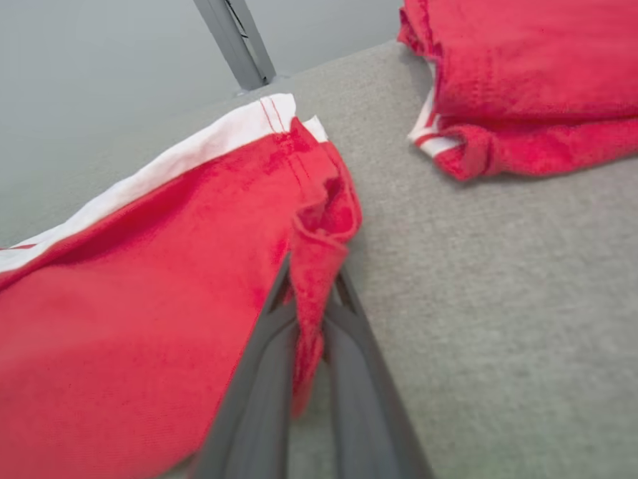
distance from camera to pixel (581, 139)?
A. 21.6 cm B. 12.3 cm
B.
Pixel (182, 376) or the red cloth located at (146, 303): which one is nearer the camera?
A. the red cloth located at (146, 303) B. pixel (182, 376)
B.
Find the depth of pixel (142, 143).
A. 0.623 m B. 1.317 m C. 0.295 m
C.
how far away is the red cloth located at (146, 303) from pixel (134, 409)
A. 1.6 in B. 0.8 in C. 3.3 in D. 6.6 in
A.
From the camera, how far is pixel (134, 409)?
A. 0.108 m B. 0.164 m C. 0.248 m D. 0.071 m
A.
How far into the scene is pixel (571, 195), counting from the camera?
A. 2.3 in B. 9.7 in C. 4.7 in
C.
